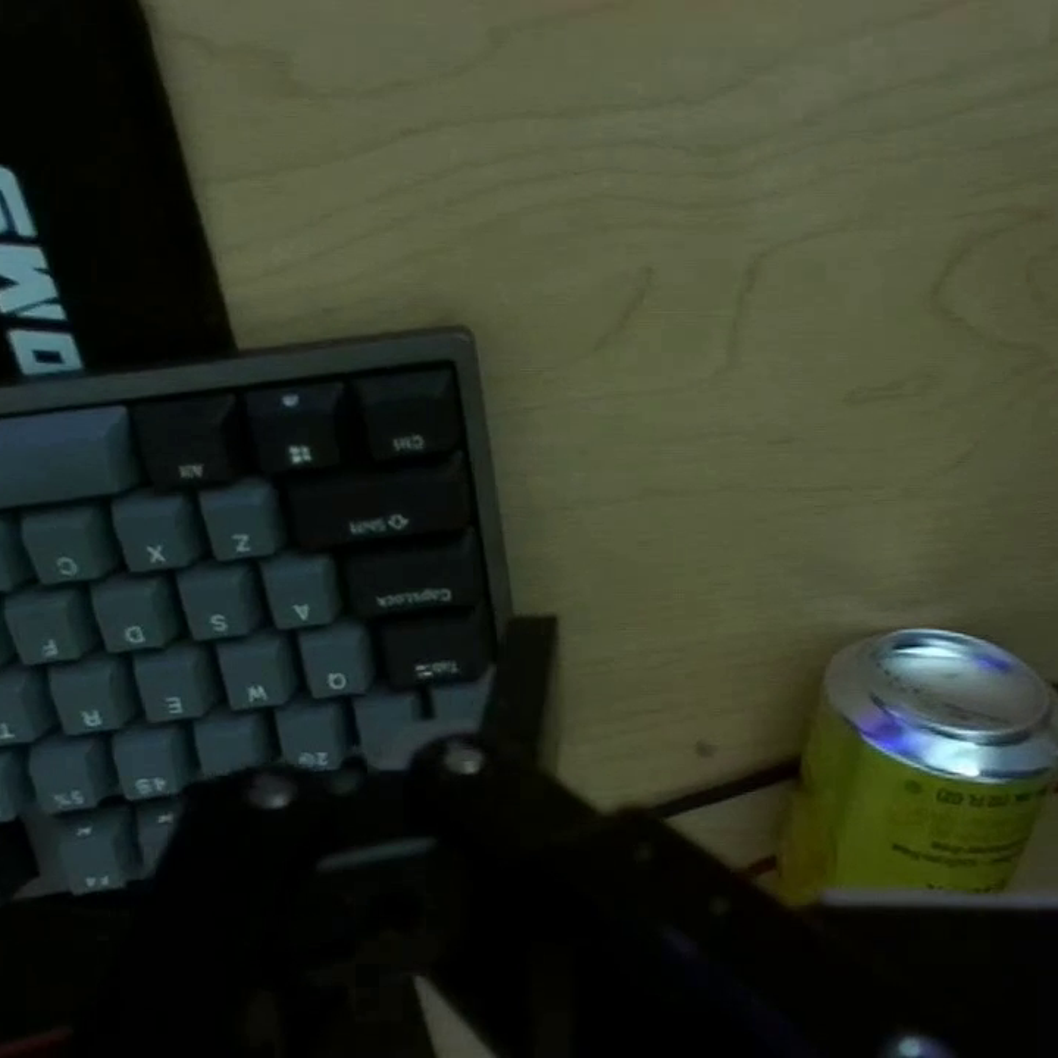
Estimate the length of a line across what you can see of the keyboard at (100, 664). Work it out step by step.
Real size ≈ 13.1 cm
Edge pixels: (63, 380), (129, 884)
Apparent size = √((129 − 63)² + (884 − 380)²) = 508 px
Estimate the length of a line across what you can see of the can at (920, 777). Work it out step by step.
Real size ≈ 6.3 cm
Edge pixels: (803, 749), (1040, 807)
Apparent size = √((1040 − 803)² + (807 − 749)²) = 244 px
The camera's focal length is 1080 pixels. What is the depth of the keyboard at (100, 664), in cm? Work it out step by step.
Depth = focal length × real size ÷ apparent size = 1080 × 13.1 ÷ 508 = 27.9 cm
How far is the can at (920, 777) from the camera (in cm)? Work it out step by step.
Depth = focal length × real size ÷ apparent size = 1080 × 6.3 ÷ 244 = 27.9 cm
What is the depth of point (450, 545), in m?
0.263
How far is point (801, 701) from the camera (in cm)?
33.0
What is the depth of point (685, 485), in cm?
29.5
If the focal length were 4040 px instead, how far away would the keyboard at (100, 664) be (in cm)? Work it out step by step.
Depth = focal length × real size ÷ apparent size = 4040 × 13.1 ÷ 508 = 104.2 cm
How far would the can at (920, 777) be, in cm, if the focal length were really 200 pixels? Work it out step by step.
Depth = focal length × real size ÷ apparent size = 200 × 6.3 ÷ 244 = 5.2 cm
